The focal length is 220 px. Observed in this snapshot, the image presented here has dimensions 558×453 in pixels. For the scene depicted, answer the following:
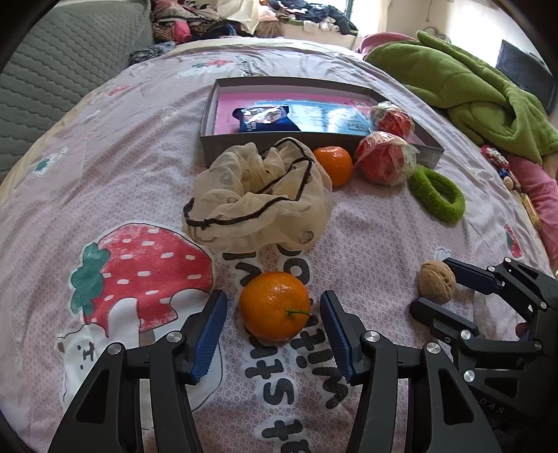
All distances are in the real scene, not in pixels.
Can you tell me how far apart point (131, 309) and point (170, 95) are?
0.38 m

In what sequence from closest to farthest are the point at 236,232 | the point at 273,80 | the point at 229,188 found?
the point at 236,232
the point at 229,188
the point at 273,80

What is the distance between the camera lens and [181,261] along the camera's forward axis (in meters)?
0.13

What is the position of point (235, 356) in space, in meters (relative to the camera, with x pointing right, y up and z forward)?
(-0.022, -0.065, 0.106)

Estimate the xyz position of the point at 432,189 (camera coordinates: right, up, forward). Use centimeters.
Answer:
(15.0, 4.8, 16.3)

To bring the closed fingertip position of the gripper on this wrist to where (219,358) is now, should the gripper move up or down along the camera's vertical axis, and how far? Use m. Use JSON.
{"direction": "down", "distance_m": 0.031}

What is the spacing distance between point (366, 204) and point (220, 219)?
12.0cm

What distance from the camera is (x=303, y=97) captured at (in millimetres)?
309

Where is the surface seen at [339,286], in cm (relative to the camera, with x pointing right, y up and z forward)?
(4.1, -3.0, 13.2)

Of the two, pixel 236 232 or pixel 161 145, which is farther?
pixel 161 145

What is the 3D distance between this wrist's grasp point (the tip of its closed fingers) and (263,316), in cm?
3.0

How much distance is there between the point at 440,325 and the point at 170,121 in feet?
1.16

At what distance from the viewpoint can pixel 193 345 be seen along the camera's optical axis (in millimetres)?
72

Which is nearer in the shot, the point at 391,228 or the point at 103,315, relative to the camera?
the point at 103,315

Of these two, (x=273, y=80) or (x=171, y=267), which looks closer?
(x=171, y=267)

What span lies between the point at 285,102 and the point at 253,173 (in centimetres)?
22.5

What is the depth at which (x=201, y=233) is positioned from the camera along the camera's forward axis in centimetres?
9.7

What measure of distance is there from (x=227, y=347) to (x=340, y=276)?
3.26 inches

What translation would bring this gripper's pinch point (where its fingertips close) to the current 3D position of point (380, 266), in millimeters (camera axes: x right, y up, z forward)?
(75, 16, 11)

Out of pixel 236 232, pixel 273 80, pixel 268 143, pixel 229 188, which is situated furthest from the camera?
pixel 273 80

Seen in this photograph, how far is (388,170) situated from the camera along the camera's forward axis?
0.16 metres

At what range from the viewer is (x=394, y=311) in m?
0.12

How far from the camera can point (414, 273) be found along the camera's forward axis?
138 millimetres

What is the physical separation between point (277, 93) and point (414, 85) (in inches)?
23.79

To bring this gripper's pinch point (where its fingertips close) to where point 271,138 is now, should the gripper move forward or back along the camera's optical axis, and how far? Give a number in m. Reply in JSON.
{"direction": "forward", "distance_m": 0.044}

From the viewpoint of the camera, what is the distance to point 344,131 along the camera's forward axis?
0.804 ft

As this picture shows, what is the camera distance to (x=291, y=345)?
11.3 cm
